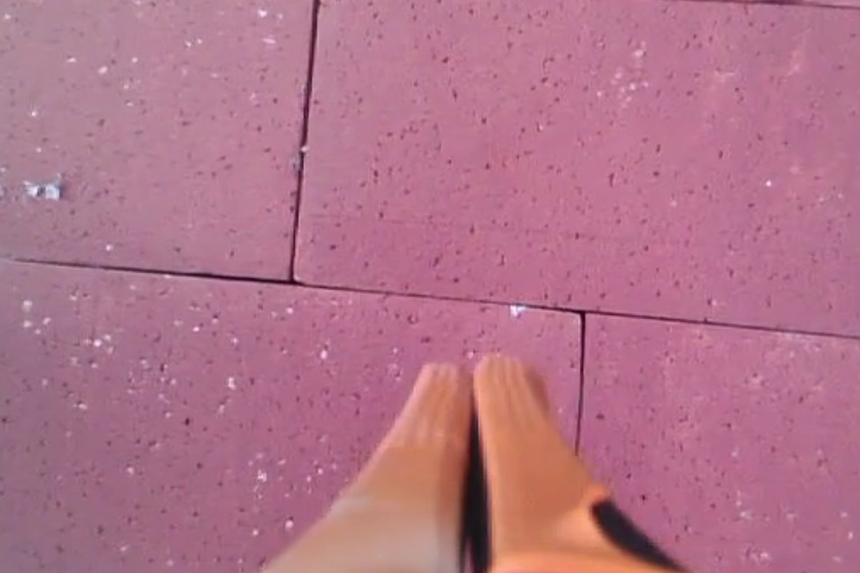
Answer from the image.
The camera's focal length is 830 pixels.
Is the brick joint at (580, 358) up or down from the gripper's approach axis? down
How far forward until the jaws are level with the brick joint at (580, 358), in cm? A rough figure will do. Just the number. 17
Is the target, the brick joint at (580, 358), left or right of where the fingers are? right
